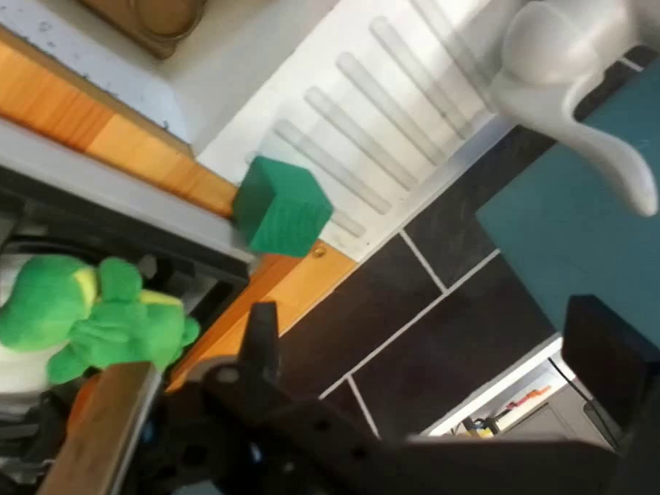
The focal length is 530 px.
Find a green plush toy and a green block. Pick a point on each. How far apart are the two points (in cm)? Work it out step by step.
Green plush toy: pixel (120, 324), depth ≈ 18.6 cm
Green block: pixel (281, 207), depth ≈ 20.7 cm
Difference in the image plane ≈ 6.9 cm
Depth difference = 20.7 - 18.6 = 2.1 cm
Straight-line distance = sqrt(difference in the image plane^2 + depth difference^2) = sqrt(6.9^2 + 2.1^2) = 7.2 cm
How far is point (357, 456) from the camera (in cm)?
8.4
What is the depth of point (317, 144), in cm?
22.8
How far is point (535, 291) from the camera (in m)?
0.194
